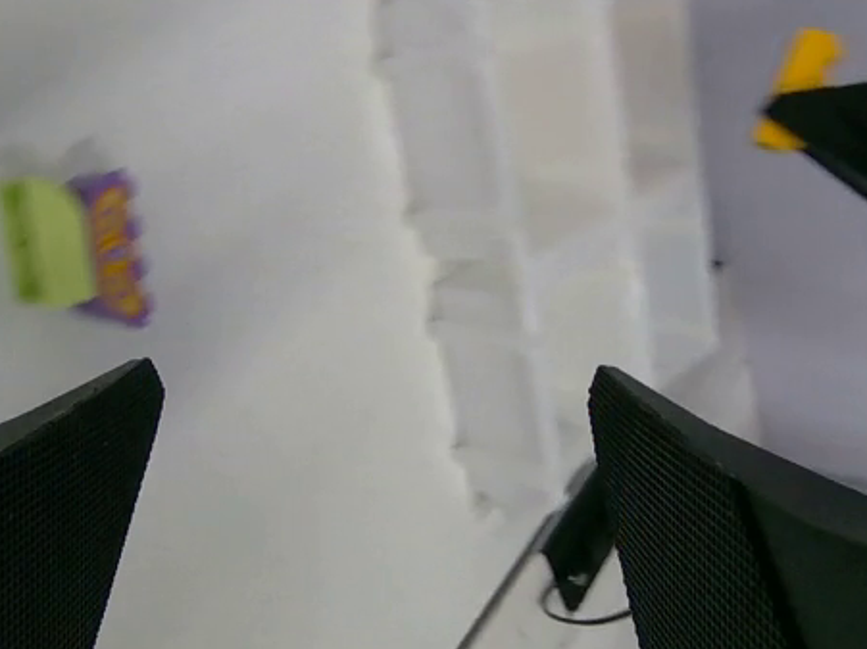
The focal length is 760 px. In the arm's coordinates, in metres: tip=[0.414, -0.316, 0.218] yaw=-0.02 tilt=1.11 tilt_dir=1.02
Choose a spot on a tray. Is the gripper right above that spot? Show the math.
Tray: at (539, 166)
Spot straight below the gripper: (12, 323)
Offset right in the image ≈ 0.313 m
Offset up in the image ≈ 0.096 m
Image right, in the arm's axes = (cos(yaw), sin(yaw)) = (cos(-0.02), sin(-0.02)) = (1.000, -0.020)
Image up, in the arm's axes = (-sin(yaw), cos(yaw)) = (0.020, 1.000)
Move = offset right × image right + offset up × image up = 0.313 × (1.000, -0.020) + 0.096 × (0.020, 1.000) = (0.315, 0.090) m
Goal = tip + move = (0.414, -0.316) + (0.315, 0.090) = (0.729, -0.226) m
Distance to move = √(0.315² + 0.090²) = 0.328 m
Lined up (within 0.02 m)? 0.328 ≥ 0.02, so no
